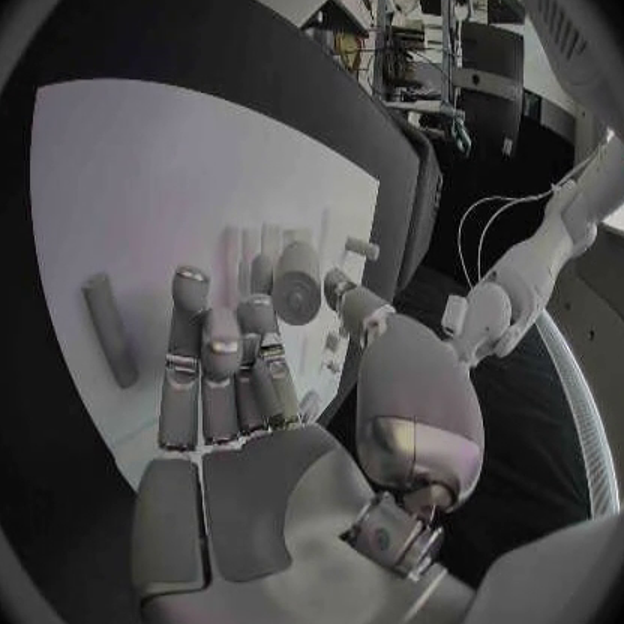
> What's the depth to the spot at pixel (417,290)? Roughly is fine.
196 cm.
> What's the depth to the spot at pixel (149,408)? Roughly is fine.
11 cm.
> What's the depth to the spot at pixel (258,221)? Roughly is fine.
14 cm.
